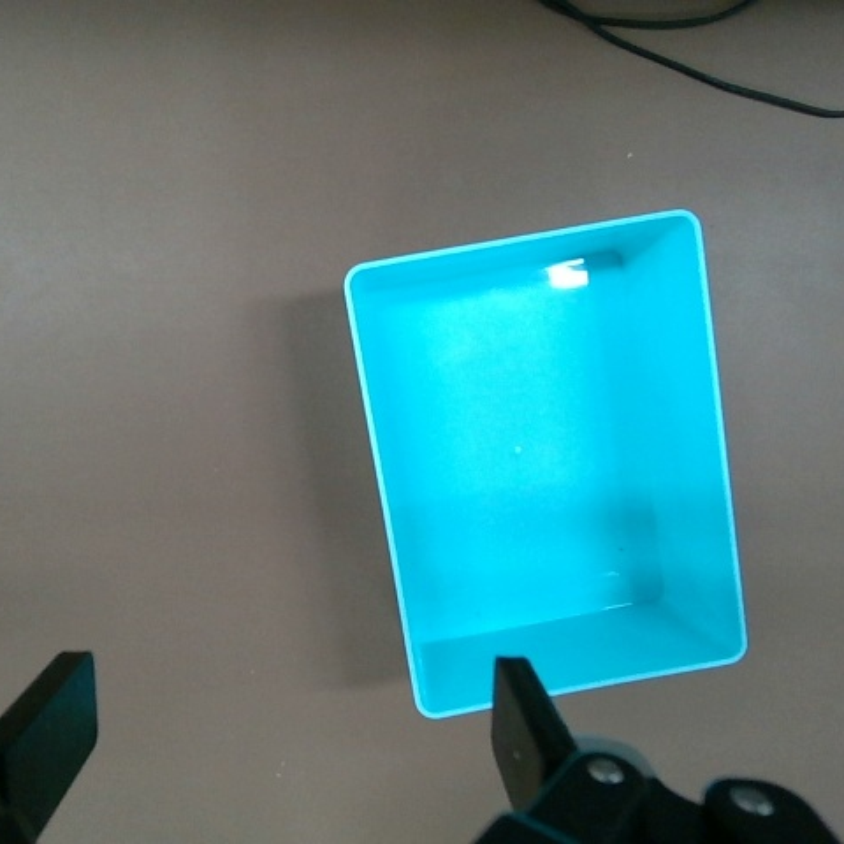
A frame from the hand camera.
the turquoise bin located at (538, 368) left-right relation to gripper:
right
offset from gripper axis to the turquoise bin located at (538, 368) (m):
right by 0.172, then up by 0.060
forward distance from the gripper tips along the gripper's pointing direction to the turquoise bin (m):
0.399
